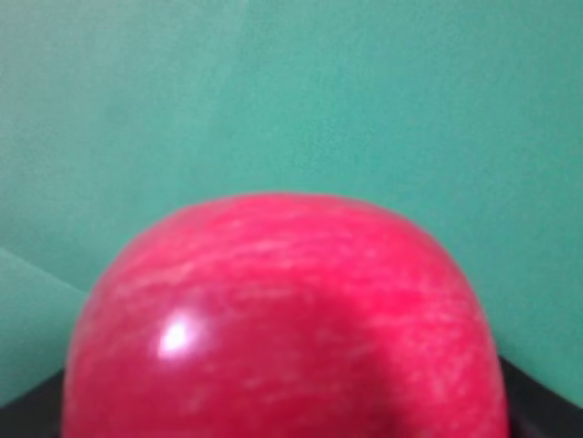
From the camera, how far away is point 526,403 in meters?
0.078

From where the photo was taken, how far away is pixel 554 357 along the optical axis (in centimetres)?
11.6

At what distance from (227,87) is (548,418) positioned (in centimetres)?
10.3

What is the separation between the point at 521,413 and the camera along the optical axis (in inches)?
3.07

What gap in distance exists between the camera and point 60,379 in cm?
8.1

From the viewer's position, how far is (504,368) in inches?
3.43

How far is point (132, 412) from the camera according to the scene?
0.061 metres

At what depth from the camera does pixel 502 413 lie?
0.074 metres

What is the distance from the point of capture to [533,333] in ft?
0.383

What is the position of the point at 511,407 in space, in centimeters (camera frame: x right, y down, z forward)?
(3.9, 3.5, 8.1)

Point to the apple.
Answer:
(282, 319)

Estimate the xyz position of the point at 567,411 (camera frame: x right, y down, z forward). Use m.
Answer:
(0.044, 0.032, 0.072)

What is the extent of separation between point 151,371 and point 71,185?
80 mm
